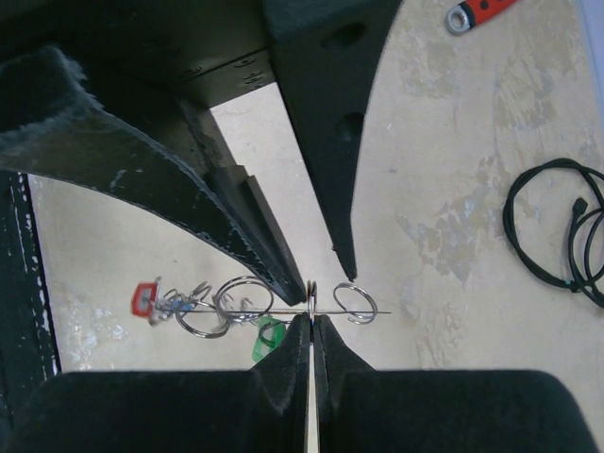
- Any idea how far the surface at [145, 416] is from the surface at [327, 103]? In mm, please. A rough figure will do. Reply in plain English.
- Best guess: 69 mm.
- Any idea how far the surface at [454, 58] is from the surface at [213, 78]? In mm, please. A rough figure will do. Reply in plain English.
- Best guess: 483 mm.
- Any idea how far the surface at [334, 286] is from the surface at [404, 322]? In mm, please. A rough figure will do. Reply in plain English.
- Best guess: 93 mm.
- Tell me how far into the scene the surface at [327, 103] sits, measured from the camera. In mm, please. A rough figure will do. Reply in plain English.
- Estimated at 86 mm.
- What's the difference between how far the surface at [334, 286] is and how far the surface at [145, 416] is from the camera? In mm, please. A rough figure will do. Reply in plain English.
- The surface at [334, 286] sits 417 mm further back.
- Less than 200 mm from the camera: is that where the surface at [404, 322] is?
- No.
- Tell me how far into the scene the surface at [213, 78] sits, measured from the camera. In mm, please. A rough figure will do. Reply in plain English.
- About 113 mm from the camera.
